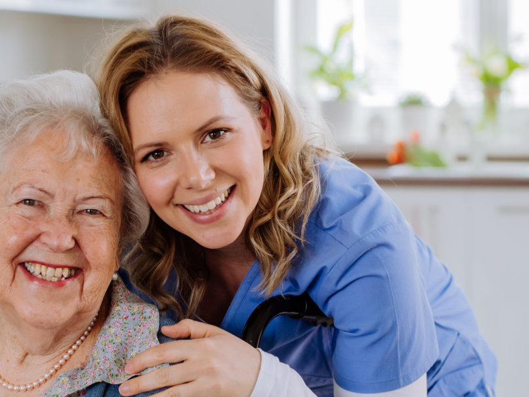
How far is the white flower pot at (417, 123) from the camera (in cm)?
427.0
